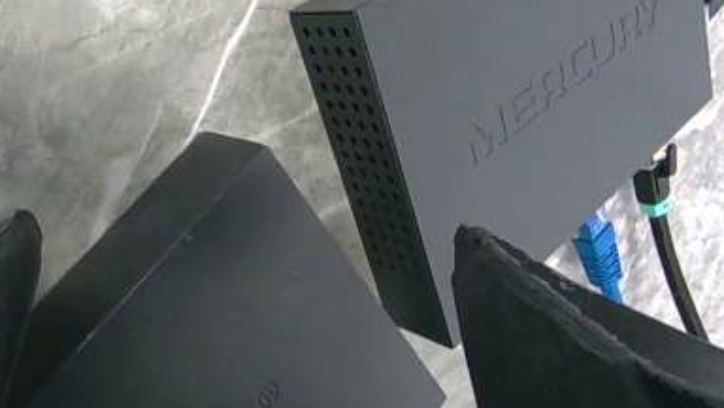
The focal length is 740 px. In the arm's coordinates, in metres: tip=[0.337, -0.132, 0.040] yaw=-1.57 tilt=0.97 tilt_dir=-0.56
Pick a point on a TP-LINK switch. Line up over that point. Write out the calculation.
TP-LINK switch: at (198, 391)
Where the gripper would land: (230, 234)
Offset right in the picture ≈ -0.006 m
Offset up in the picture ≈ -0.033 m
Picture right, in the arm's axes = (cos(yaw), sin(yaw)) = (cos(-1.57), sin(-1.57)) = (0.001, -1.000)
Picture up, in the arm's axes = (-sin(yaw), cos(yaw)) = (1.000, 0.001)
Move = offset right × picture right + offset up × picture up = -0.006 × (0.001, -1.000) + (-0.033) × (1.000, 0.001) = (-0.033, 0.006) m
Goal = tip + move = (0.337, -0.132) + (-0.033, 0.006) = (0.304, -0.126) m
Length of the move = √((-0.033)² + 0.006²) = 0.034 m
Lined up before the move (within 0.02 m)? 0.034 ≥ 0.02, so no
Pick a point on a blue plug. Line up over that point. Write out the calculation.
Blue plug: at (594, 254)
Where the gripper would land: (230, 234)
Offset right in the picture ≈ 0.159 m
Offset up in the picture ≈ -0.028 m
Picture right, in the arm's axes = (cos(yaw), sin(yaw)) = (cos(-1.57), sin(-1.57)) = (0.001, -1.000)
Picture up, in the arm's axes = (-sin(yaw), cos(yaw)) = (1.000, 0.001)
Move = offset right × picture right + offset up × picture up = 0.159 × (0.001, -1.000) + (-0.028) × (1.000, 0.001) = (-0.028, -0.159) m
Goal = tip + move = (0.337, -0.132) + (-0.028, -0.159) = (0.309, -0.291) m
Length of the move = √((-0.028)² + (-0.159)²) = 0.161 m
Lined up before the move (within 0.02 m)? 0.161 ≥ 0.02, so no
